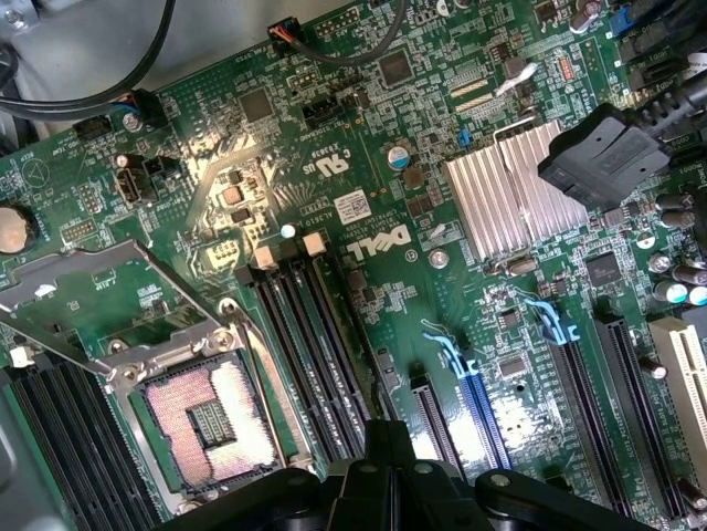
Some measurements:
Which lies at a shorter distance from the camera: the socket at column 204, row 425 or the silver heatsink at column 508, row 199?
Options: the socket | the silver heatsink
the silver heatsink

is the camera less than 6.5cm away from pixel column 612, row 187
Options: No | Yes
No

how far the silver heatsink at column 508, row 199 from the socket at column 204, row 425
Options: 6.8cm | 16.5cm | 10.6cm | 4.3cm
16.5cm

I want to know how far pixel column 370, row 279 is from the camera.
Options: 4.3cm | 9.0cm | 18.7cm | 38.9cm
18.7cm

